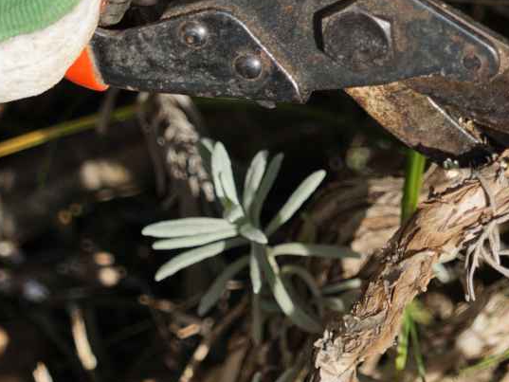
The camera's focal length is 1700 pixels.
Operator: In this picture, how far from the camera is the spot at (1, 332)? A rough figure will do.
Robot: Around 21 inches
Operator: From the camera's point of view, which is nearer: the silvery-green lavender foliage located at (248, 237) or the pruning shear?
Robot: The pruning shear
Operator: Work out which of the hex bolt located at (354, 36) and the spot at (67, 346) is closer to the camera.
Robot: The hex bolt located at (354, 36)
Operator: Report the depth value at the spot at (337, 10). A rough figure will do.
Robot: Around 14 inches
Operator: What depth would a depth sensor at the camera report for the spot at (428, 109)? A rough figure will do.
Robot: Around 14 inches
